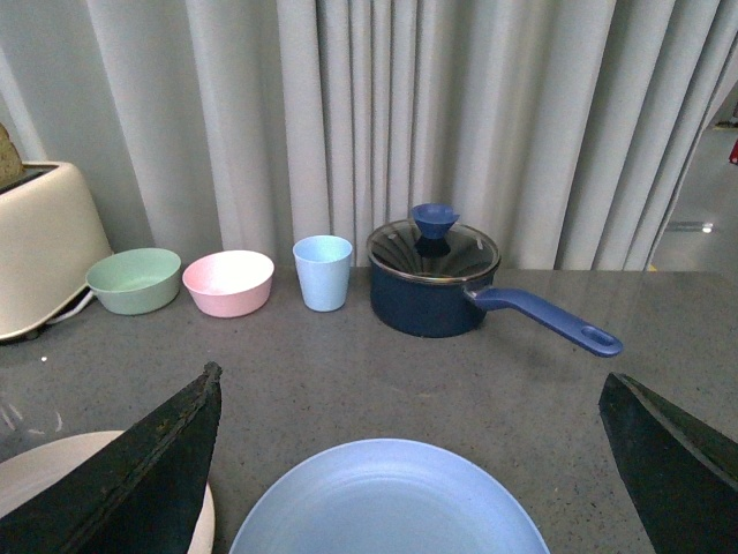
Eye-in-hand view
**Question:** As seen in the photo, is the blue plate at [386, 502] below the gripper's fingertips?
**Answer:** Yes

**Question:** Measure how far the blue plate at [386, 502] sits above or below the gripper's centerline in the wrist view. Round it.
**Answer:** Down 0.27 meters

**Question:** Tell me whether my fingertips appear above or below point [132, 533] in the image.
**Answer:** Above

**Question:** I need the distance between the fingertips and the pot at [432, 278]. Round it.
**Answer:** ~0.43 meters

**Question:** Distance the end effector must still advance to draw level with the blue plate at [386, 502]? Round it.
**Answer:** ~0.15 meters

